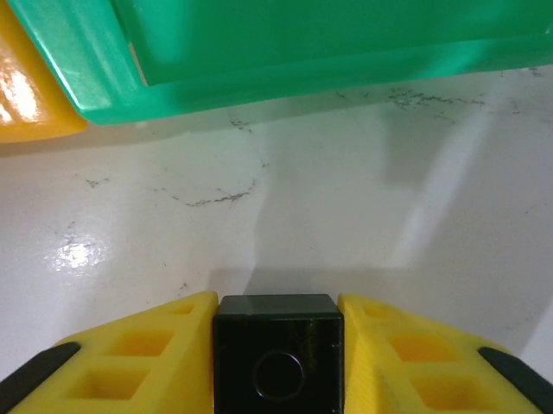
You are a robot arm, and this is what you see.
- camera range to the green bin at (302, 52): 3 in
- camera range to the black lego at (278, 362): 3 in
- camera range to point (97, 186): 4 in
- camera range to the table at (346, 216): 4 in
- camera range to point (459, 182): 4 in
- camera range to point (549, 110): 4 in
